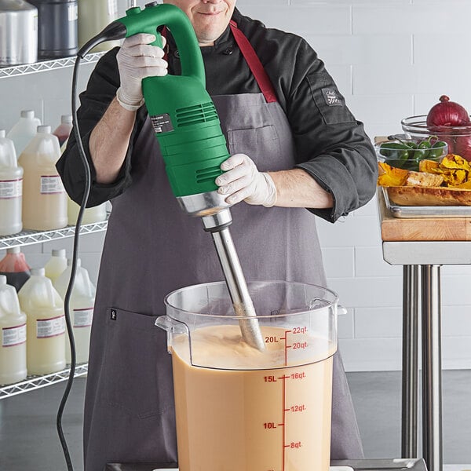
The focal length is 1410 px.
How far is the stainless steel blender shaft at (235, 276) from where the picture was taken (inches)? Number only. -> 96.3
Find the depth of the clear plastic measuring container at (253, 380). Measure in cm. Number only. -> 232.7
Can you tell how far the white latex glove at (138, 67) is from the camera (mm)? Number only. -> 2572
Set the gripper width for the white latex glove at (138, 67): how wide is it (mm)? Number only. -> 95
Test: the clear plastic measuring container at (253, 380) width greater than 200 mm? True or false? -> True
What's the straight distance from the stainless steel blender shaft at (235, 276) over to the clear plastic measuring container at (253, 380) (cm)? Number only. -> 20.7
